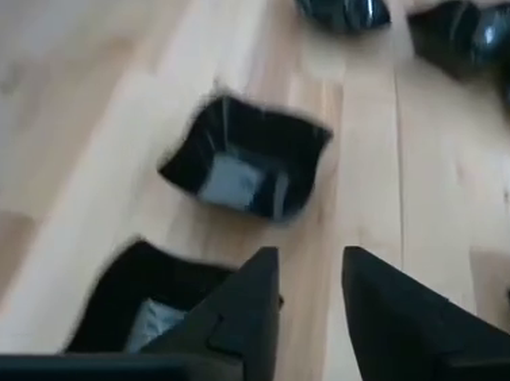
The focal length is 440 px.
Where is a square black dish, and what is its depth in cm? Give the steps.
Position in the image: (241, 164)
Edge pixels: (185, 138), (314, 179)
Span in the image = sqrt((314 - 185)^2 + (179 - 138)^2) = 135 px
True span ≈ 8.6 cm
Distance from the camera = focal length * true span / span in the image = 440 * 8.6 / 135 = 28.0 cm
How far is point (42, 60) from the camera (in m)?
0.36
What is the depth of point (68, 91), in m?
0.34
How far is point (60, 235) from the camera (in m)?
0.26
